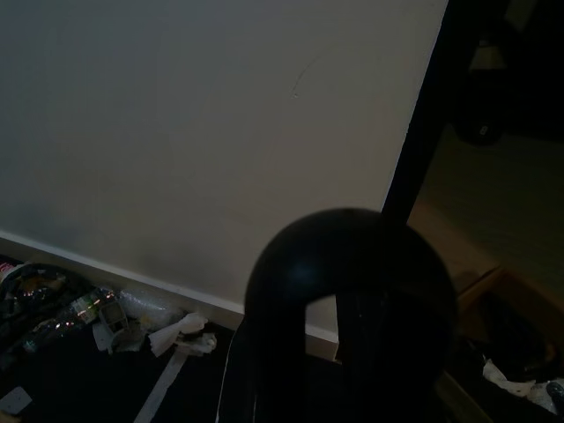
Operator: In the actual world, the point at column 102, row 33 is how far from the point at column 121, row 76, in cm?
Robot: approx 4.4 centimeters
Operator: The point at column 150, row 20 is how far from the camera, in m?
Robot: Somewhere near 0.338 meters.
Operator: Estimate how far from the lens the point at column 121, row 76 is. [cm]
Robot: It's about 39.1 centimeters away.
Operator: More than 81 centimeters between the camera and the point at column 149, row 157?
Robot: no
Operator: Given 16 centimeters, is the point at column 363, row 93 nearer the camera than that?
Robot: no
